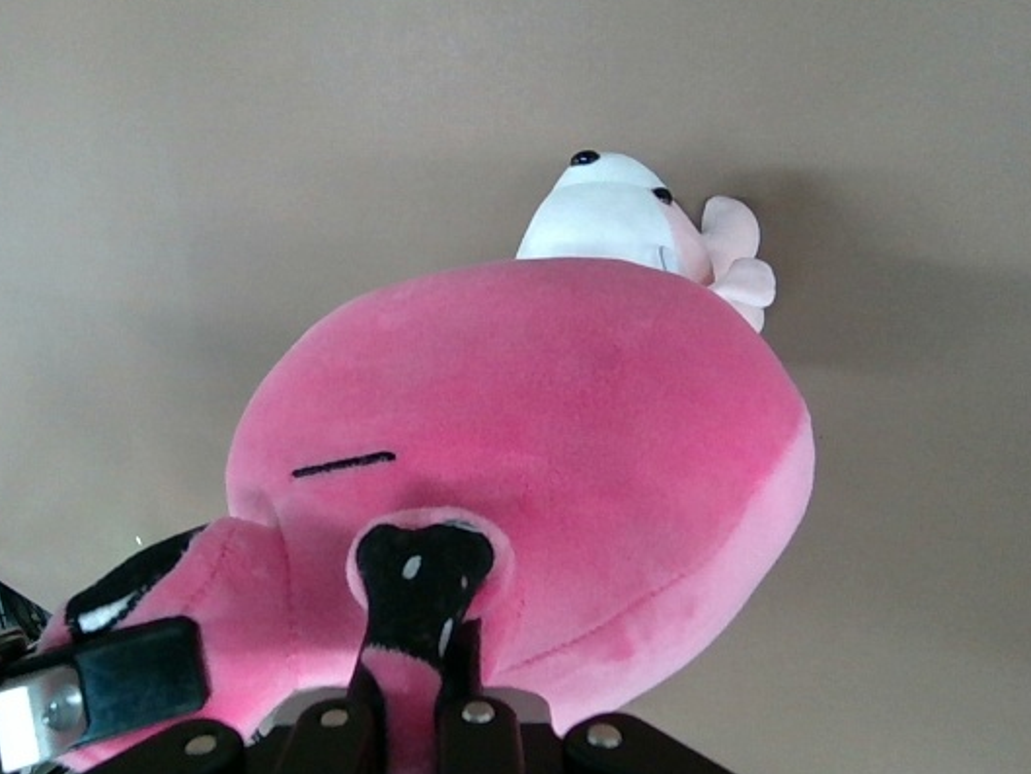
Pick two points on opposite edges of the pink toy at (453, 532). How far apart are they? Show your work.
Actual size ≈ 13.3 cm
Endpoints: (272, 373), (636, 693)
Size in pixels = sqrt((636 - 272)^2 + (693 - 373)^2) = 485 px
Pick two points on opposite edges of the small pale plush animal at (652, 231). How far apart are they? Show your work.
Actual size ≈ 11.3 cm
Endpoints: (546, 199), (768, 266)
Size in pixels = sqrt((768 - 546)^2 + (266 - 199)^2) = 232 px
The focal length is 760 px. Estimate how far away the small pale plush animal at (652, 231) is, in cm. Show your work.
Depth = focal length * actual size / size in pixels = 760 * 11.3 / 232 = 37.0 cm
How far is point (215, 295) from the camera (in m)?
0.775
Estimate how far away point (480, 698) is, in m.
0.122
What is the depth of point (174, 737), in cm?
10.9
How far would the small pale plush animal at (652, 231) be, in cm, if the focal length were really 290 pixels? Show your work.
Depth = focal length * actual size / size in pixels = 290 * 11.3 / 232 = 14.1 cm
